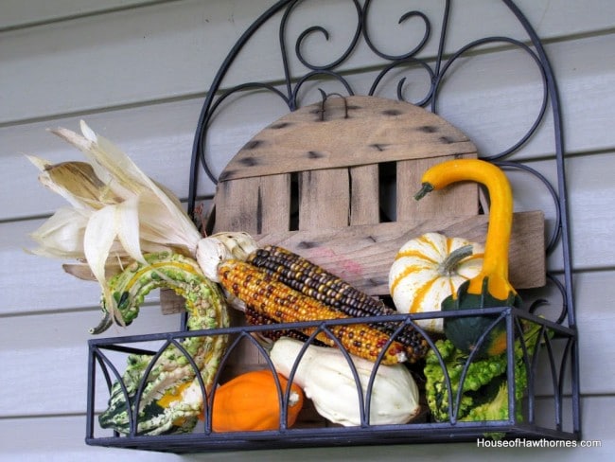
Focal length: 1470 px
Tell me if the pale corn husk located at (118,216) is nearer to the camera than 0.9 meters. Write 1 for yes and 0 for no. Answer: 0
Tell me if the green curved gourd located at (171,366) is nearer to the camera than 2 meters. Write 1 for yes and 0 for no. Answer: 1
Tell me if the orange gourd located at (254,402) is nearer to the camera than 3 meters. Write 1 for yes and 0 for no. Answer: 1
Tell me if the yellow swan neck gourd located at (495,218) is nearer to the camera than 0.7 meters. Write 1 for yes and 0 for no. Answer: 0
